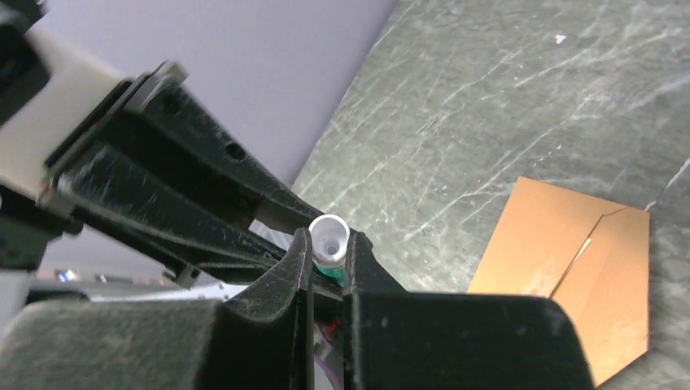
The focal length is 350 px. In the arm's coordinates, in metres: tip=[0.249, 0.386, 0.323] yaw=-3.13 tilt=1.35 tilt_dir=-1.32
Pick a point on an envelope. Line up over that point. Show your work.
Envelope: pixel (566, 255)
Going straight down, the gripper lands at: (568, 292)
Gap right in the picture ≈ 0.005 m
Gap up in the picture ≈ 0.036 m
Picture right, in the arm's axes = (cos(yaw), sin(yaw)) = (cos(-3.13), sin(-3.13)) = (-1.000, -0.012)
Picture up, in the arm's axes = (-sin(yaw), cos(yaw)) = (0.012, -1.000)
Move = gap right · picture right + gap up · picture up = 0.005 · (-1.000, -0.012) + 0.036 · (0.012, -1.000) = (-0.005, -0.036) m
Target = tip + move = (0.249, 0.386) + (-0.005, -0.036) = (0.244, 0.350) m
Length of the move = √((-0.005)² + (-0.036)²) = 0.036 m
Lined up to begin with (within 0.02 m)? 0.036 ≥ 0.02, so no
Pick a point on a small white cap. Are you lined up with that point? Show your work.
Small white cap: pixel (329, 229)
Going straight down, the gripper lands at: (568, 292)
Gap right in the picture ≈ 0.004 m
Gap up in the picture ≈ 0.002 m
Picture right, in the arm's axes = (cos(yaw), sin(yaw)) = (cos(-3.13), sin(-3.13)) = (-1.000, -0.012)
Picture up, in the arm's axes = (-sin(yaw), cos(yaw)) = (0.012, -1.000)
Move = gap right · picture right + gap up · picture up = 0.004 · (-1.000, -0.012) + 0.002 · (0.012, -1.000) = (-0.004, -0.002) m
Target = tip + move = (0.249, 0.386) + (-0.004, -0.002) = (0.245, 0.384) m
Length of the move = √((-0.004)² + (-0.002)²) = 0.004 m
Lined up (within 0.02 m)? 0.004 < 0.02, so yes
